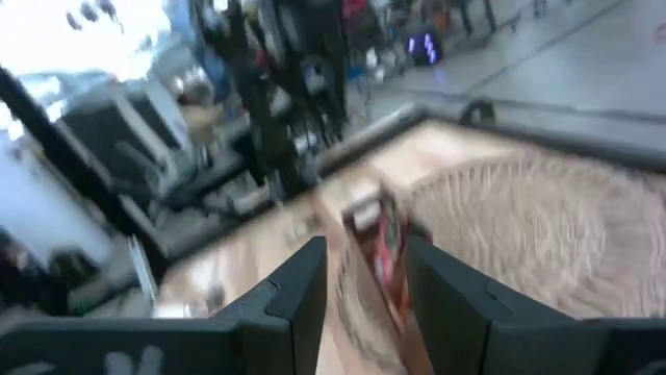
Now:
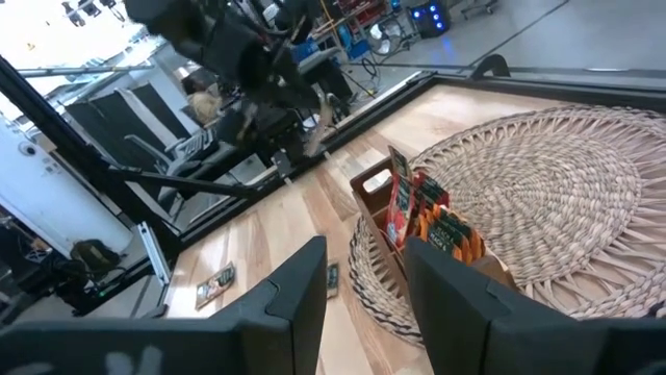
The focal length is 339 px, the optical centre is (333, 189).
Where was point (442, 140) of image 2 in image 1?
[430, 174]
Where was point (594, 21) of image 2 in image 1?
[578, 62]
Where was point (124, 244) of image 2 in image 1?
[105, 254]
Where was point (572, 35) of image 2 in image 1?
[558, 74]
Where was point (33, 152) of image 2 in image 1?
[20, 157]
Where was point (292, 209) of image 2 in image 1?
[283, 233]
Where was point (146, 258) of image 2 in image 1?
[130, 272]
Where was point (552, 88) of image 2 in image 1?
[532, 134]
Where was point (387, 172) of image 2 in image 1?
[376, 204]
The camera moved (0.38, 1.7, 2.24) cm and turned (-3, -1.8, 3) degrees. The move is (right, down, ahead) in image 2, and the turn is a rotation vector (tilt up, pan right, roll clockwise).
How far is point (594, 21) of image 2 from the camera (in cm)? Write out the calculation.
Same point in image 1: (578, 62)
Lens distortion: small
Corrected for the turn = (578, 62) rotated by (3, 1.8, -3) degrees = (593, 24)
Parallax in y = 24 - 21 = 3 px, too small to triangulate
Estimated depth ≈ 268.9 cm
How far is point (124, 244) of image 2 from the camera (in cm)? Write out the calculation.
Same point in image 1: (105, 254)
Lens distortion: small
Corrected for the turn = (105, 254) rotated by (3, 1.8, -3) degrees = (125, 246)
Parallax in y = 246 - 244 = 2 px, too small to triangulate
Estimated depth ≈ 379.9 cm
